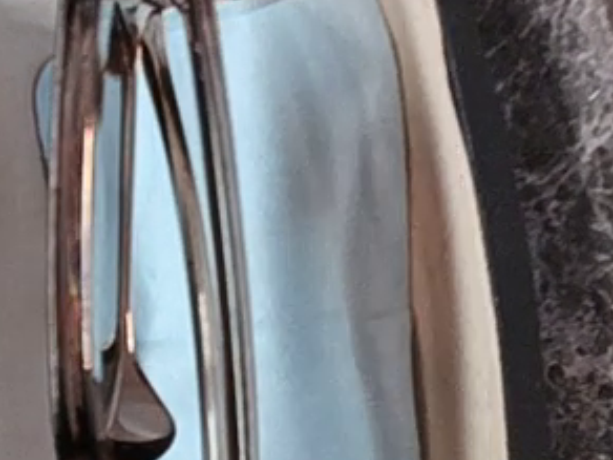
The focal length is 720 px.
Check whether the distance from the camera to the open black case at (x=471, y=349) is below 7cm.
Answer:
no
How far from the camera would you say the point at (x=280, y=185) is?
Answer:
13.7cm
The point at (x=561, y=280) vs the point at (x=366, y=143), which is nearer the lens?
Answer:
the point at (x=366, y=143)
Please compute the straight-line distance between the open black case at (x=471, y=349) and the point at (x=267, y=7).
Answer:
7.2cm
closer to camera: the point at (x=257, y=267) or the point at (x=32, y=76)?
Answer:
the point at (x=32, y=76)
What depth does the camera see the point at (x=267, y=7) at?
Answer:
13.2cm
